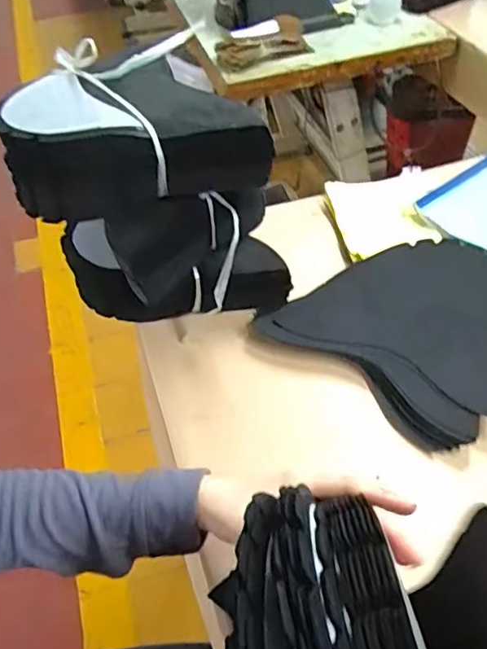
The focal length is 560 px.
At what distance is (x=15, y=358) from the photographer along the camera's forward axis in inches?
82.03

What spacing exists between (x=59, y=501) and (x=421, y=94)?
1626 millimetres

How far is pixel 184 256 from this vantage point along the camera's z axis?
606mm

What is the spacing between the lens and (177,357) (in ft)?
2.113

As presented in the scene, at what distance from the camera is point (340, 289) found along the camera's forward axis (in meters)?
0.646

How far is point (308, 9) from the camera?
1.357 m

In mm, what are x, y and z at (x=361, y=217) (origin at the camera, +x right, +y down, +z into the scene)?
(161, -143, 770)

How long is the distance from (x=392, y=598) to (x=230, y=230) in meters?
0.423

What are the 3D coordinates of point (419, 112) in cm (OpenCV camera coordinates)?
(52.4, -62.2, 170.4)

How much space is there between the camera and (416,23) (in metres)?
1.317

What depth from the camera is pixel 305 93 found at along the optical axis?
1.624 meters

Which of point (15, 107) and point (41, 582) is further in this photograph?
point (41, 582)

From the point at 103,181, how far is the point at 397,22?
3.366 ft

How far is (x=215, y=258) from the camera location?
24.69 inches

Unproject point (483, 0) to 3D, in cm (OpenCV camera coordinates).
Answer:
(55.3, -74.0, 134.3)

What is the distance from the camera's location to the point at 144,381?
650 millimetres

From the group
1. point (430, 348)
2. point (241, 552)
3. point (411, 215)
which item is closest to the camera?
point (241, 552)

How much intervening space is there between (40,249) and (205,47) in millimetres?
951

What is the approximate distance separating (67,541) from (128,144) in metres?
0.346

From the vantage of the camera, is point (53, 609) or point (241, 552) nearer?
point (241, 552)

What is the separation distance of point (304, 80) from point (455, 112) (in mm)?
664

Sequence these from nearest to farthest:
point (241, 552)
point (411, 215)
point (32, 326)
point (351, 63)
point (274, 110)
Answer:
point (241, 552)
point (411, 215)
point (351, 63)
point (274, 110)
point (32, 326)

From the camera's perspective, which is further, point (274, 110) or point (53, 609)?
point (274, 110)
